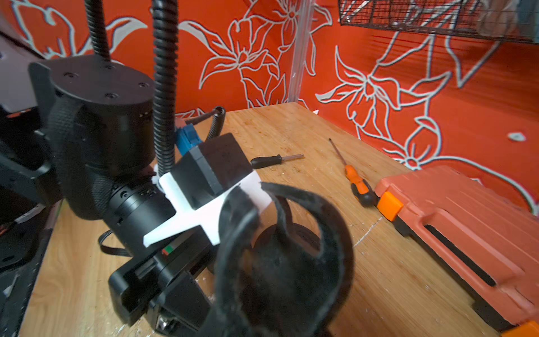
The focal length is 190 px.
Aligning the TCP with the orange toolbox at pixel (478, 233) requires a shift to the right.
The gripper's remaining advance to be level with the orange toolbox is 135 millimetres.
